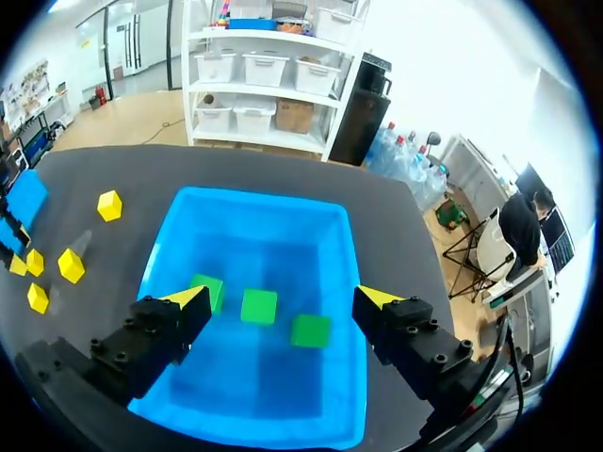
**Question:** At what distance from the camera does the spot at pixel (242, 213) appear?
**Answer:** 19.6 centimeters from the camera.

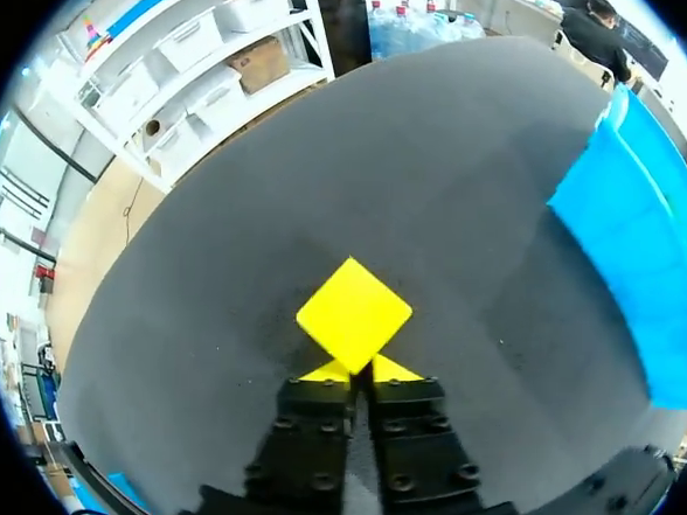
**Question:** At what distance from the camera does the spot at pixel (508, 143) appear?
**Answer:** 13.2 centimeters from the camera.

